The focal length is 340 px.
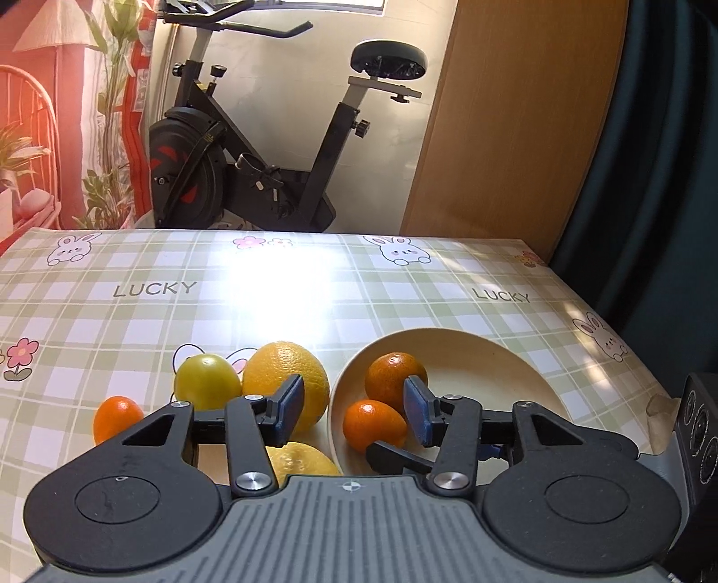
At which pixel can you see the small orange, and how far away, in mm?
[374, 424], 191 mm

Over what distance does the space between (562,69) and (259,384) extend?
63.5 cm

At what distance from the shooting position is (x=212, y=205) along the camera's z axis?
3.497ft

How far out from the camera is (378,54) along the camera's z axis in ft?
2.038

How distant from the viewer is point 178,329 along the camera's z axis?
0.869ft

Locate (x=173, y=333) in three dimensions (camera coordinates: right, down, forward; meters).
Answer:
(-0.153, 0.027, 0.260)

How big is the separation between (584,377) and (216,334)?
1.233 ft

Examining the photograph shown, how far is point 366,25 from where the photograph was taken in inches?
33.61

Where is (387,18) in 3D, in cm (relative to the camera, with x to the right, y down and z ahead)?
(12.2, -96.0, 82.3)

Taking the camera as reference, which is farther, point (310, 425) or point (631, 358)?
point (631, 358)

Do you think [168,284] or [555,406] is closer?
[555,406]

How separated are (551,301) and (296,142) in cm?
111.6

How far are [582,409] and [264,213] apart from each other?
3.390 ft

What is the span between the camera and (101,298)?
0.270m

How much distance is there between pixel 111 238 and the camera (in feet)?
1.181

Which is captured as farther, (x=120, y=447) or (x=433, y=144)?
(x=433, y=144)

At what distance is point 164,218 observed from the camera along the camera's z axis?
110.2 cm

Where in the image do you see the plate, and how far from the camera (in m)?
[516,380], 0.261 m

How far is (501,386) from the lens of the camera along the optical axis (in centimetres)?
26.4
